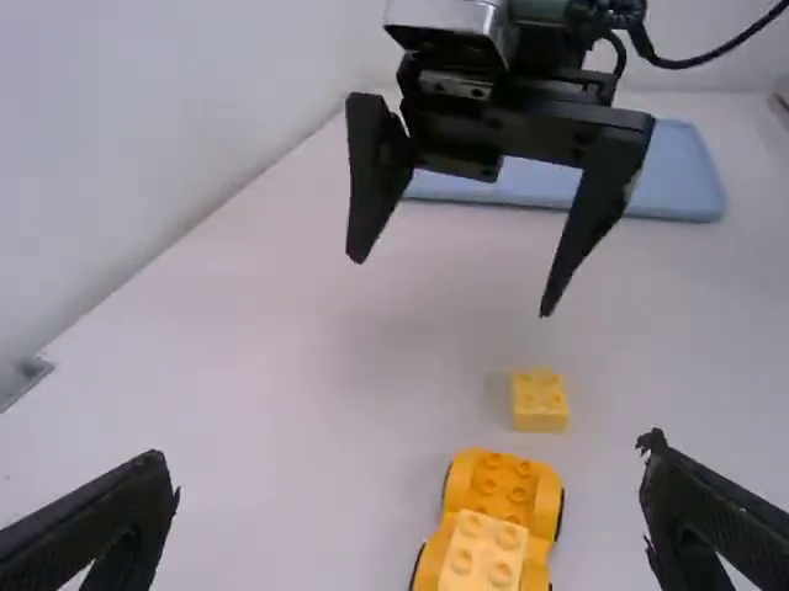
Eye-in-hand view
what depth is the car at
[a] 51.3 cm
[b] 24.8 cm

[b] 24.8 cm

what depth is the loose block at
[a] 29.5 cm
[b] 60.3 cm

[a] 29.5 cm

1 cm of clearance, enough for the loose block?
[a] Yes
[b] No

[b] No

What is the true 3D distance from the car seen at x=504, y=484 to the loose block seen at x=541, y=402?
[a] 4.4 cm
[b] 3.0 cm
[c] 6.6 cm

[c] 6.6 cm

